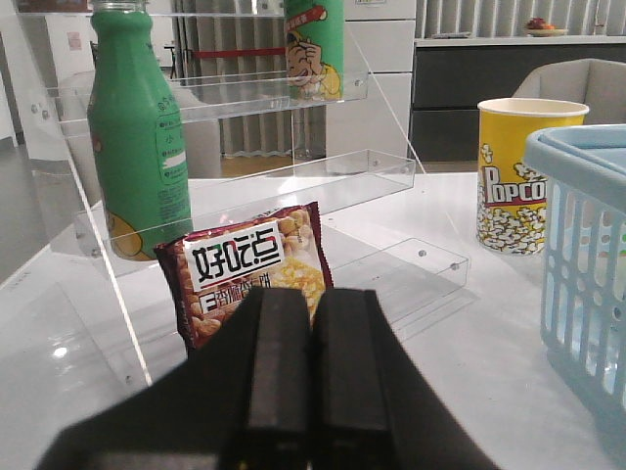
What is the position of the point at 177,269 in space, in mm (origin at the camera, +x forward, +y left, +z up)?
(342, 97, -40)

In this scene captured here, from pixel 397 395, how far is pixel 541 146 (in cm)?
31.6

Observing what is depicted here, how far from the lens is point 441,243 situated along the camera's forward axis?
642mm

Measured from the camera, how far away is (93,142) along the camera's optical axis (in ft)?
1.162

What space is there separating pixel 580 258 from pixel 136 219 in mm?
325

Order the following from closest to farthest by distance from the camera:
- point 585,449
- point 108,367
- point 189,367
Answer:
point 189,367, point 585,449, point 108,367

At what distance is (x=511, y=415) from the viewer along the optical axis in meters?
0.353

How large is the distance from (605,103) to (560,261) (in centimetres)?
144.9

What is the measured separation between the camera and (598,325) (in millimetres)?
340

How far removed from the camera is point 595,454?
12.57 inches

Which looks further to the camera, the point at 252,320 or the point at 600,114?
the point at 600,114

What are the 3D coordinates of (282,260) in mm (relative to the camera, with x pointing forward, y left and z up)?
(389, 26, -39)

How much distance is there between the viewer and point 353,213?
746 mm

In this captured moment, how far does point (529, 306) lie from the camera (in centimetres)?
49.0

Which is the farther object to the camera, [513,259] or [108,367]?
[513,259]

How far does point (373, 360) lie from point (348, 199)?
408 mm

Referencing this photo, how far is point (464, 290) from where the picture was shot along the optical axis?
0.523 meters

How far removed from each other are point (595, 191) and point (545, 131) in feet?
0.356

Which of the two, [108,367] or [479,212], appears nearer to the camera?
[108,367]

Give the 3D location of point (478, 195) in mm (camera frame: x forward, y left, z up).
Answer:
(617, -211, 23)

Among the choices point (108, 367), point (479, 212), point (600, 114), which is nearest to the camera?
point (108, 367)

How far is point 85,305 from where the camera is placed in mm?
508

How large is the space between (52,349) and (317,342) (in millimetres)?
427
